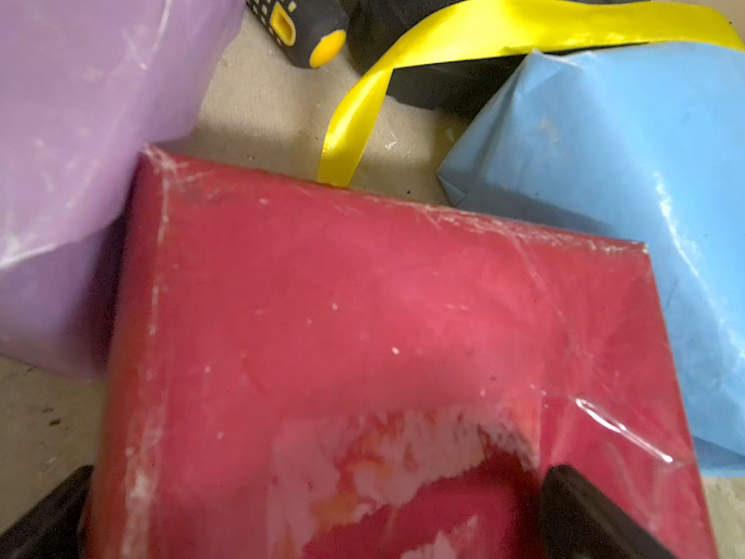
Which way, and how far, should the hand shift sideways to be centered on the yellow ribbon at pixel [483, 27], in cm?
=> I'd say 5.1 centimeters to the right.
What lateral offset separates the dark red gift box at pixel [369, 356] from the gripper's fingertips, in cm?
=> For the dark red gift box at pixel [369, 356]: 0.7 centimeters to the right.
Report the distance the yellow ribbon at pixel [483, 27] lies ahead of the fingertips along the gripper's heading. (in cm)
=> Around 9.7 centimeters to go.
